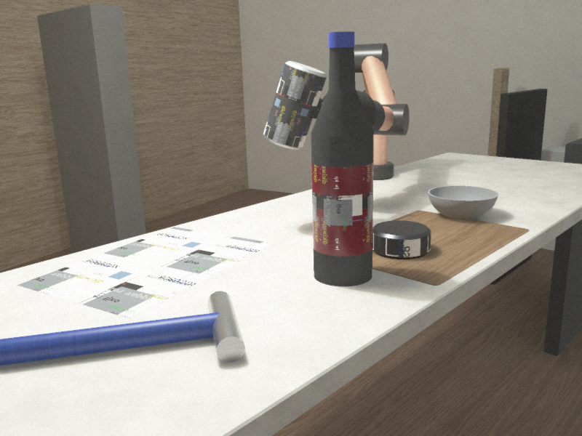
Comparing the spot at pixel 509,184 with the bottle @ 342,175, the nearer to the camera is the bottle @ 342,175.
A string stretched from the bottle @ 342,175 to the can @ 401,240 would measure 164mm.
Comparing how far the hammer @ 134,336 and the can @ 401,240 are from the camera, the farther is the can.
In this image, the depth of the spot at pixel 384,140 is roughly 1272mm.
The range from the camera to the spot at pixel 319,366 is 490mm.
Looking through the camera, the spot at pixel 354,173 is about 630mm away.
